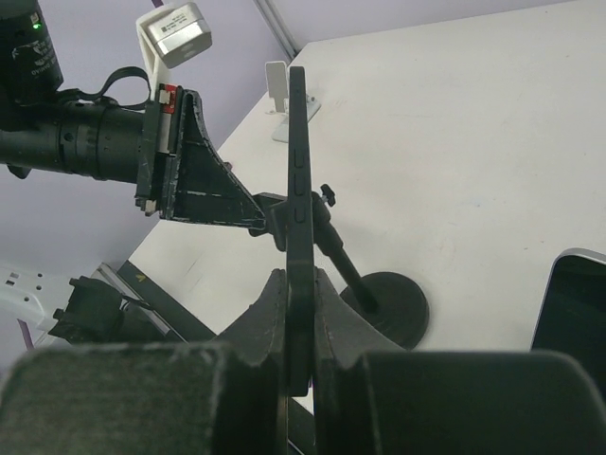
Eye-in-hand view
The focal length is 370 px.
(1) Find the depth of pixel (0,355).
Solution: Approximately 72.9 centimetres
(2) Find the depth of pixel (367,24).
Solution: Approximately 81.3 centimetres
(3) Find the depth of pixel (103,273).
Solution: Approximately 80.0 centimetres
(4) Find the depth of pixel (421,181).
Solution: Approximately 50.2 centimetres
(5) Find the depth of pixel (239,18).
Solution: Approximately 90.0 centimetres
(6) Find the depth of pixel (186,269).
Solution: Approximately 65.7 centimetres
